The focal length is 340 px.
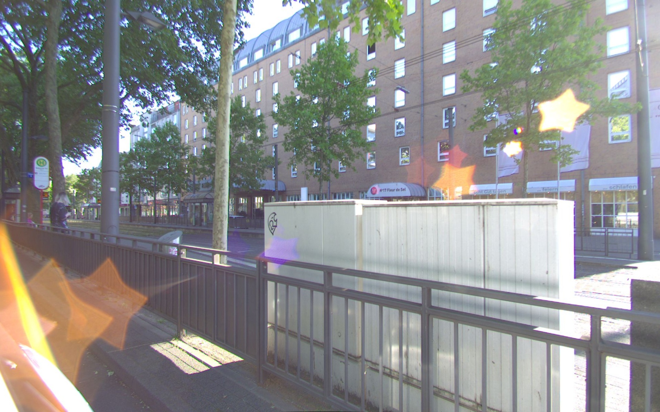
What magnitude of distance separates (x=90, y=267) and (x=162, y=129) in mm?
36527

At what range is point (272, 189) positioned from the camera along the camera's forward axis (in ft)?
81.6

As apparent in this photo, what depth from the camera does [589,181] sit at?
22737mm

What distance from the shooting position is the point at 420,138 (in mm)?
31201

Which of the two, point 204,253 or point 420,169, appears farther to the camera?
point 420,169

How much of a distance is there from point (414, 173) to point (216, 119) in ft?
95.3

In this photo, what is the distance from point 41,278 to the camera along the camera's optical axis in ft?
23.2

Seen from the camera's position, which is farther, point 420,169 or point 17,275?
point 420,169

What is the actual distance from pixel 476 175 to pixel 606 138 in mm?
8311

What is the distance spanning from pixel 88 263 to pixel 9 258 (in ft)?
21.5

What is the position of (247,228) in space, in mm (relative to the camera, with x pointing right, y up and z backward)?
(-6354, -1871, -28219)

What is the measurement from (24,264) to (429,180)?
2774cm

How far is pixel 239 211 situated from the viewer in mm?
51901

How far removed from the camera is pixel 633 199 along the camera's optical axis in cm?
2151

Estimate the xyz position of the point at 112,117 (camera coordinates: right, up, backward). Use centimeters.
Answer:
(-374, 150, -605)

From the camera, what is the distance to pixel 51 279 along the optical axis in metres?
6.89

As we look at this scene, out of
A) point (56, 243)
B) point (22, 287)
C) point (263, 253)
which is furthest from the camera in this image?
point (263, 253)

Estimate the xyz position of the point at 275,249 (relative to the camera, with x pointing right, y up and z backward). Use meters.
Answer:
(-2.18, -1.91, -15.01)

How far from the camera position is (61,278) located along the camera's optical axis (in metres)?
6.99

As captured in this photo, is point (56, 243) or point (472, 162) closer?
point (56, 243)

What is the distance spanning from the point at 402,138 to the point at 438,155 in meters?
3.97

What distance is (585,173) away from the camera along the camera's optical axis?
22.8 meters

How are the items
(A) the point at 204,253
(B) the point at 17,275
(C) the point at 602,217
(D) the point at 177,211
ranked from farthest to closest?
(D) the point at 177,211 → (C) the point at 602,217 → (A) the point at 204,253 → (B) the point at 17,275
